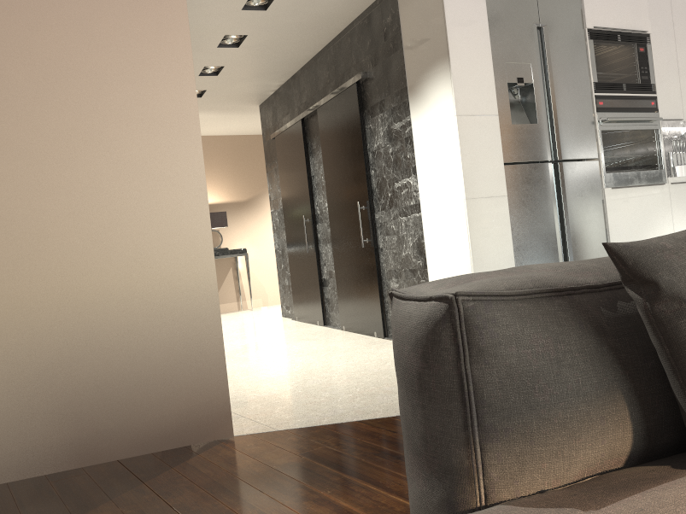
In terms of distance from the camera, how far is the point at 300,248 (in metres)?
7.76

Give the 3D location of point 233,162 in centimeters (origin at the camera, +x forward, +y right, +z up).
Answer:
(1087, -155, 135)

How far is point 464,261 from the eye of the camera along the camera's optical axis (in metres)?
4.58

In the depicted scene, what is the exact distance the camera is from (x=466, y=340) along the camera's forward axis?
1.08 m

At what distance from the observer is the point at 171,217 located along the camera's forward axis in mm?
3226

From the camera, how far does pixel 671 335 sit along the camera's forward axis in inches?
38.9

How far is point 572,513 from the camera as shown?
2.94 feet

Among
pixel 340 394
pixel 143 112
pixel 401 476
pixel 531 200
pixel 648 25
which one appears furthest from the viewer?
pixel 648 25

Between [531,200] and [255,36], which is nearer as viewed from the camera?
[531,200]

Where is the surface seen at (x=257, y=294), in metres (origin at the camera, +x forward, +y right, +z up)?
(10.97, -1.22, -0.54)

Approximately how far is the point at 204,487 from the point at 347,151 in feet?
12.9

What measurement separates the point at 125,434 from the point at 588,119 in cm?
357

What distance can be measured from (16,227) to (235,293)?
7.80 m

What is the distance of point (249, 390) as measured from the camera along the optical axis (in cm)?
433

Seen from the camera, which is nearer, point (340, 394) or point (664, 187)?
point (340, 394)

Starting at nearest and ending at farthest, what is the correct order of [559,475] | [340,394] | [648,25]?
1. [559,475]
2. [340,394]
3. [648,25]

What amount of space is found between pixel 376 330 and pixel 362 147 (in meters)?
1.45

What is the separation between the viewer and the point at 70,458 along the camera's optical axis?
121 inches

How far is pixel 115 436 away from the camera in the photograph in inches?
124

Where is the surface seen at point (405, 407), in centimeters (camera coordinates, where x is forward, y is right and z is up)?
(121, 10, -24)

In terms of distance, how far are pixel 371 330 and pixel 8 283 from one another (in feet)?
11.4

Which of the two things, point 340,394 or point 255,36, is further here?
point 255,36

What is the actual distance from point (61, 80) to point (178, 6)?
0.58 metres
